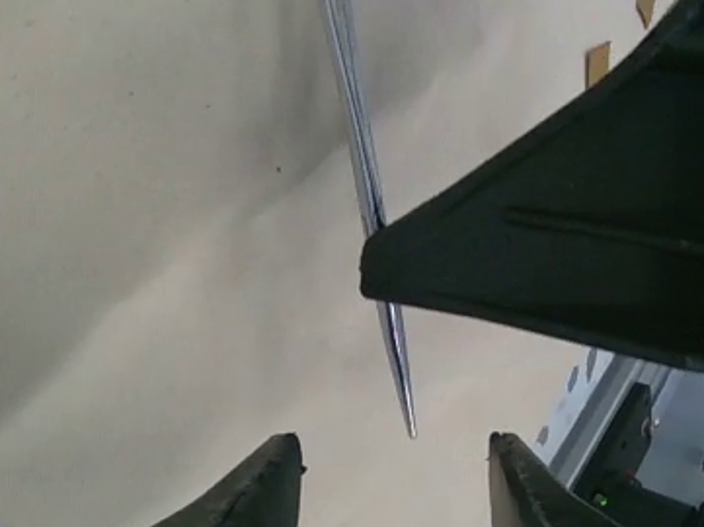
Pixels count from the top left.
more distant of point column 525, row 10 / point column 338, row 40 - Point column 525, row 10
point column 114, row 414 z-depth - 183 millimetres
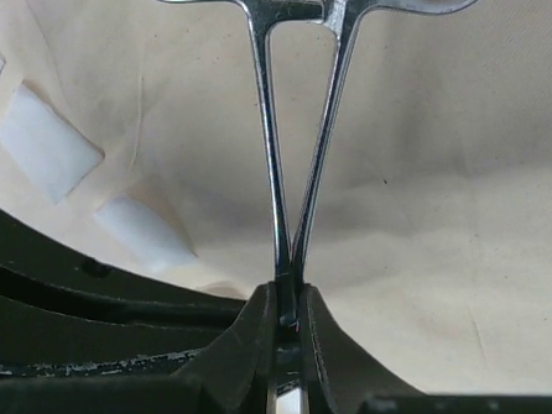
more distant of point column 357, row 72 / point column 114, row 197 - Point column 114, row 197
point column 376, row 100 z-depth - 140 millimetres
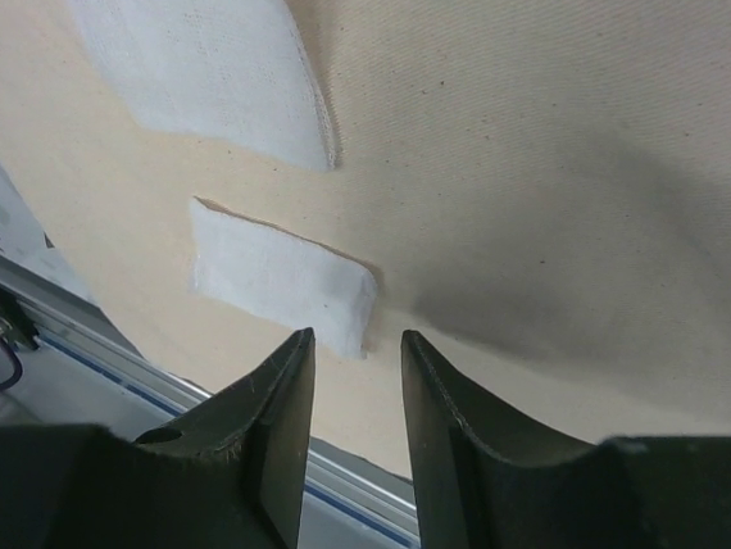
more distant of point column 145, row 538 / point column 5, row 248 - Point column 5, row 248
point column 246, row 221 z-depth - 159 millimetres
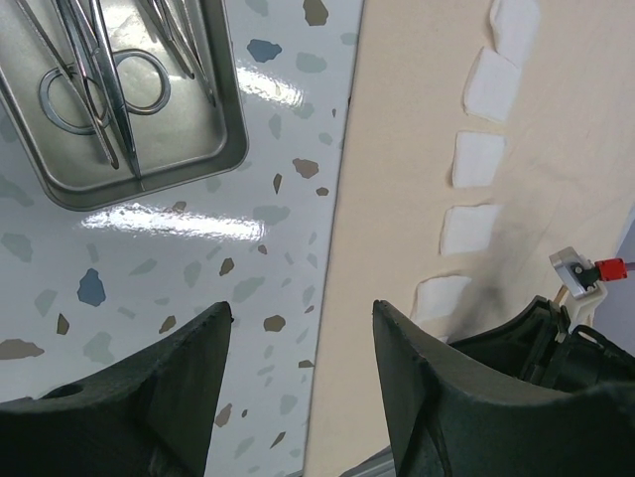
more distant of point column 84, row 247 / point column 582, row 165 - Point column 582, row 165
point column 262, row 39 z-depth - 201 millimetres
